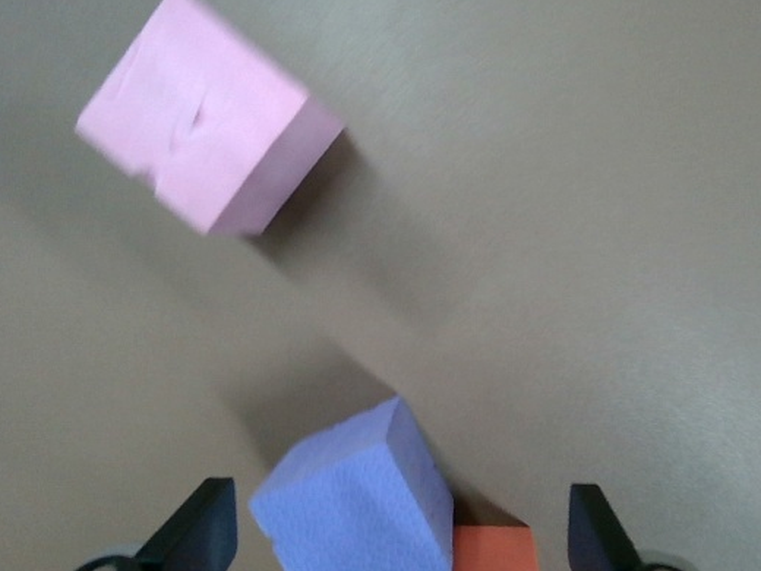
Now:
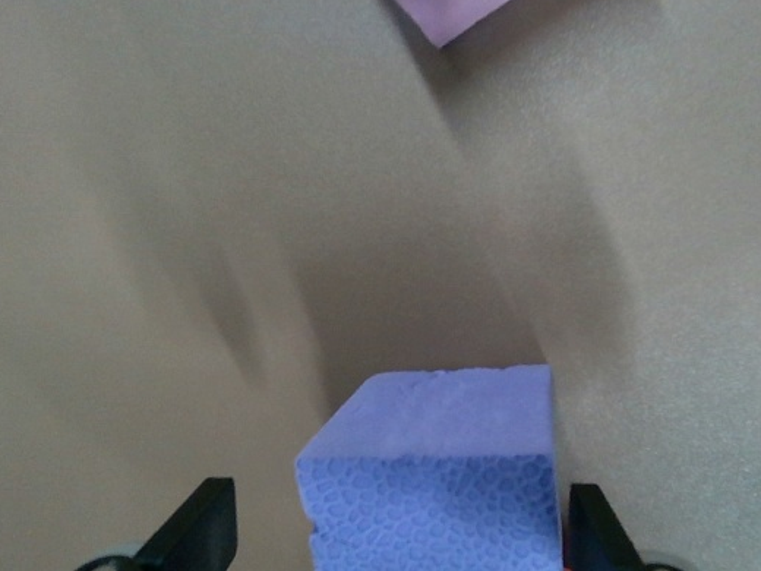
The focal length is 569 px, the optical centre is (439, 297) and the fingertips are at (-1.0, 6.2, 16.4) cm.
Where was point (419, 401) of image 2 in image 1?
[320, 445]
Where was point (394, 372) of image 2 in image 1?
[307, 437]
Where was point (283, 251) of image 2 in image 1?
[206, 381]
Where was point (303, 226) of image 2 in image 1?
[214, 361]
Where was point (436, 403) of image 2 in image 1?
[331, 442]
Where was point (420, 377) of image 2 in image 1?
[323, 433]
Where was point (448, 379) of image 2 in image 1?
[339, 428]
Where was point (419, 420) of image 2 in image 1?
[320, 455]
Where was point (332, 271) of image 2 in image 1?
[243, 383]
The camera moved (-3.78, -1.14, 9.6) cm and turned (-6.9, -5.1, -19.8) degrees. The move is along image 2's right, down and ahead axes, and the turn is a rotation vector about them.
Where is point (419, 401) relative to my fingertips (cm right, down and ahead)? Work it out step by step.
Same point in image 1: (320, 445)
Lens distortion: small
With the camera's turn undone = (320, 445) rotated by (6.9, 5.1, 19.8) degrees = (343, 335)
Disparity in x = 343 − 419 = -76 px
Pixels from centre = 343 − 439 = -96 px
Depth = (focal length × move right − pixels from centre × move ahead) ÷ disparity = (569 × (-3.78) − (-96) × 9.6) ÷ (-76) = (-2150.82 − (-921.6)) ÷ (-76) = -1229.22 ÷ (-76) = 16.2 cm
Right of the camera = (x − centre x) × depth ÷ focal length = (419 − 439) × 16.2 ÷ 569 = -0.6 cm
Down from the camera = (y − centre y) × depth ÷ focal length = (401 − 297) × 16.2 ÷ 569 = 3.0 cm
From the fingertips = (right, down, depth) − fingertips = (-0.6, 3.0, 16.2) − (-1.0, 6.2, 16.4) = (0.4, -3.2, -0.2) cm
Between the fingers? no
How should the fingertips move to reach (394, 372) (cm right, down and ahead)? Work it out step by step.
Same point in image 1: (307, 437)
Lens distortion: small
With the camera's turn undone = (307, 437) rotated by (6.9, 5.1, 19.8) degrees = (334, 323)
Disparity in x = 334 − 394 = -60 px
Pixels from centre = 334 − 439 = -105 px
Depth = (focal length × move right − pixels from centre × move ahead) ÷ disparity = (569 × (-3.78) − (-105) × 9.6) ÷ (-60) = (-2150.82 − (-1008)) ÷ (-60) = -1142.82 ÷ (-60) = 19.0 cm
Right of the camera = (x − centre x) × depth ÷ focal length = (394 − 439) × 19.0 ÷ 569 = -1.5 cm
Down from the camera = (y − centre y) × depth ÷ focal length = (372 − 297) × 19.0 ÷ 569 = 2.5 cm
From the fingertips = (right, down, depth) − fingertips = (-1.5, 2.5, 19.0) − (-1.0, 6.2, 16.4) = (-0.5, -3.7, 2.6) cm
Between the fingers? no
